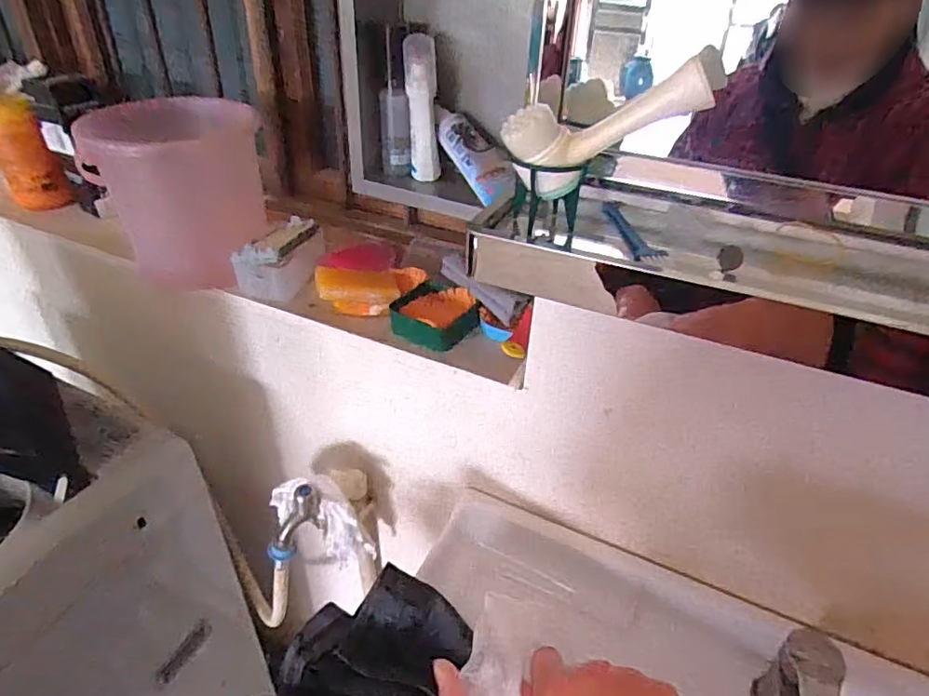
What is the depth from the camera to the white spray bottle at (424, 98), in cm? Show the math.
Edge pixels: (418, 32), (425, 182)
True size across the line of sight ≈ 14.8 cm
Size in pixels = √((425 - 418)² + (182 - 32)²) = 150 px
Focal length ≈ 560 px
Depth = focal length × true size / size in pixels = 560 × 14.8 / 150 = 55.3 cm
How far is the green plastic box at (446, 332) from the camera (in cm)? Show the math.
Edge pixels: (389, 314), (478, 314)
True size across the line of sight ≈ 10.0 cm
Size in pixels = 478 - 389 = 89 px
Depth = focal length × true size / size in pixels = 560 × 10.0 / 89 = 62.9 cm
